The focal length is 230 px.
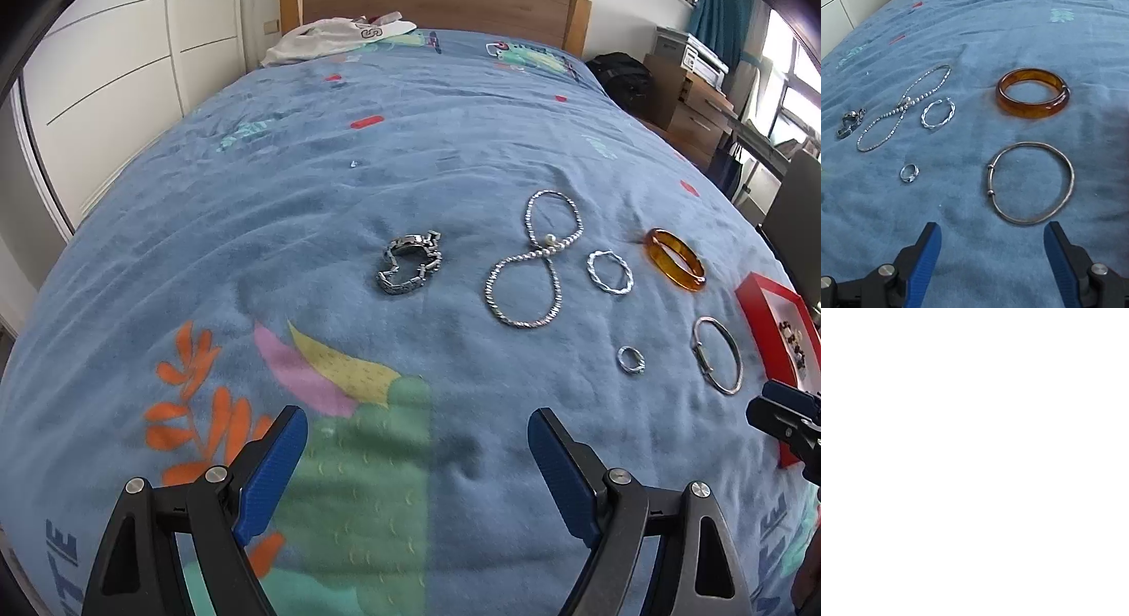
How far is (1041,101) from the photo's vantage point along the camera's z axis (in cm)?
20.9

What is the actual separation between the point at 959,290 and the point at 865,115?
0.835ft

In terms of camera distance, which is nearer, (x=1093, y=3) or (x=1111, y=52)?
(x=1111, y=52)

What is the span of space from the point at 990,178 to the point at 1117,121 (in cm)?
12.7

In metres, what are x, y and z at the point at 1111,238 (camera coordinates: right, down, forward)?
(0.090, 0.056, 0.122)

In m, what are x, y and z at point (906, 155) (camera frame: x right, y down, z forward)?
(-0.069, 0.001, 0.219)

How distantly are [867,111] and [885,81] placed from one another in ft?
0.207

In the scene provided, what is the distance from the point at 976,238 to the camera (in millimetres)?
153

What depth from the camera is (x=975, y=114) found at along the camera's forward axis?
22.3 centimetres

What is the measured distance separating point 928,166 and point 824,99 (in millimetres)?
338

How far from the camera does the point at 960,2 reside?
51.8 centimetres

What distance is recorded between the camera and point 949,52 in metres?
0.319

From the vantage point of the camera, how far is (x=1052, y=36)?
29.2cm

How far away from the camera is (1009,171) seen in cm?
17.7

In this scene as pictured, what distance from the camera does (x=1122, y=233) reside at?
0.394 feet

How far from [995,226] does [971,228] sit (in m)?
0.018

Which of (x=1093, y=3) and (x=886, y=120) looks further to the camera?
(x=1093, y=3)

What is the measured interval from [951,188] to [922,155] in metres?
0.051

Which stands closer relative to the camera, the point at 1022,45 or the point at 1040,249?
the point at 1040,249

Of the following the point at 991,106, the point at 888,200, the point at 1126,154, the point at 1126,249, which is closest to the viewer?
the point at 1126,249

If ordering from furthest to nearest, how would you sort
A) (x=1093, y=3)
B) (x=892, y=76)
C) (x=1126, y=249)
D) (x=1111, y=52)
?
(x=1093, y=3), (x=892, y=76), (x=1111, y=52), (x=1126, y=249)

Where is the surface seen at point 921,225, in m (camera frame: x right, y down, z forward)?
(-0.044, 0.057, 0.171)

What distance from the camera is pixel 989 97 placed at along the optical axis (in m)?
0.232
